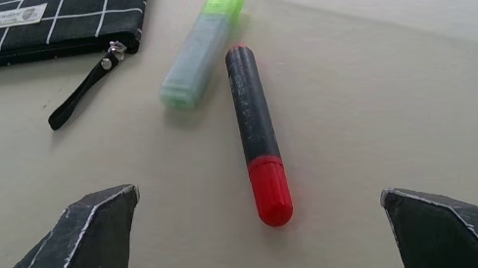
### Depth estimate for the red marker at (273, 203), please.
about 157 millimeters

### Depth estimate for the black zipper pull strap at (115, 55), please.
about 255 millimeters

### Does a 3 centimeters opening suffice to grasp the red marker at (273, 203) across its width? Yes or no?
yes

